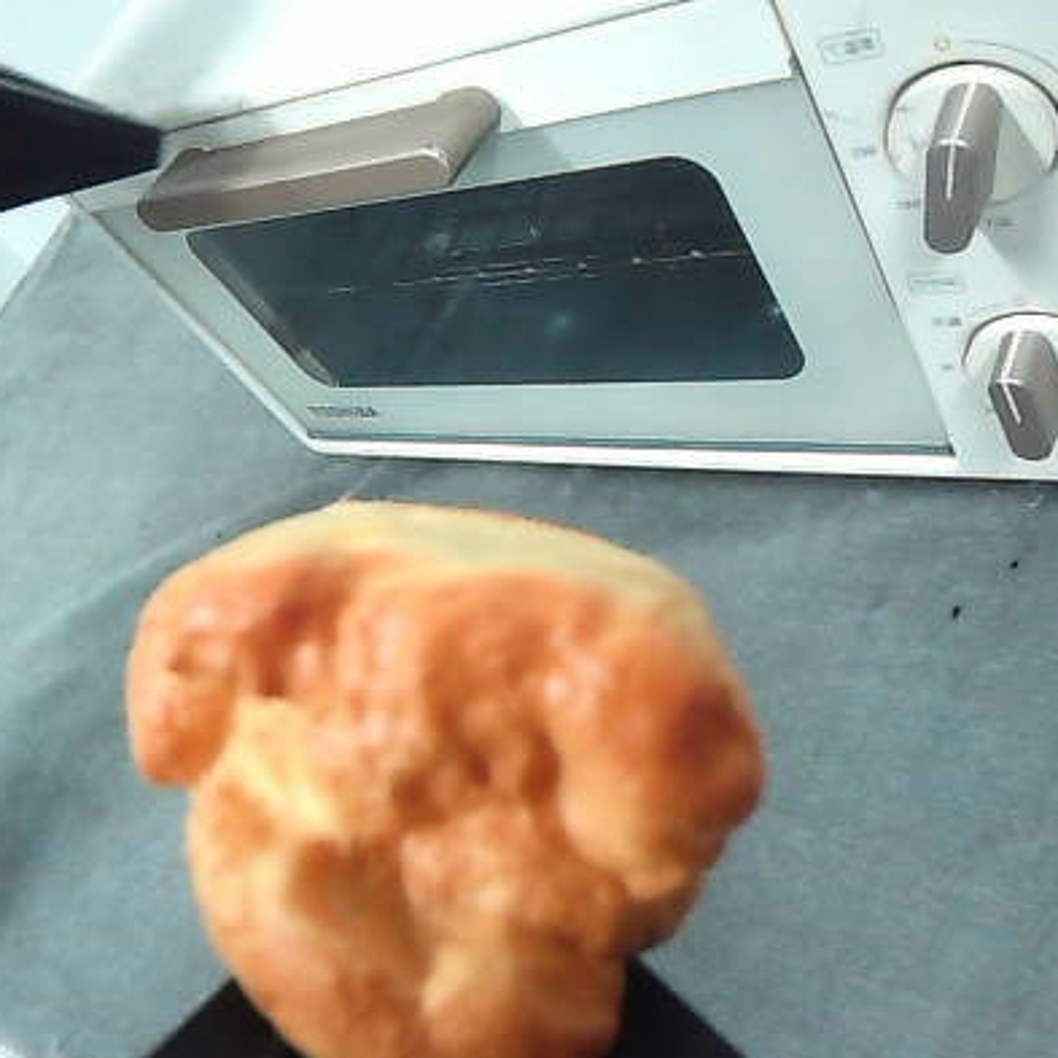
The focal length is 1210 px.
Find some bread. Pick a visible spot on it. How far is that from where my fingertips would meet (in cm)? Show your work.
Where the fingertips would meet: at (446, 934), depth ≈ 12.3 cm
Bread: at (445, 800), depth ≈ 8.1 cm
Ahead = object depth − fingertip depth = 8.1 − 12.3 = -4.2 cm
Right of the fingertips ≈ 0.0 cm
Down from the fingertips ≈ -1.9 cm
Distance = √(ahead² + right² + down²) = √((-4.2)² + 0.0² + (-1.9)²) = 4.6 cm
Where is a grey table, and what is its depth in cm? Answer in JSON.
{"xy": [1010, 811], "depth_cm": 33.8}
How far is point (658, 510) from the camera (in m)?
0.467
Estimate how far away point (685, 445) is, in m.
0.431
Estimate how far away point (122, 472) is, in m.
0.710
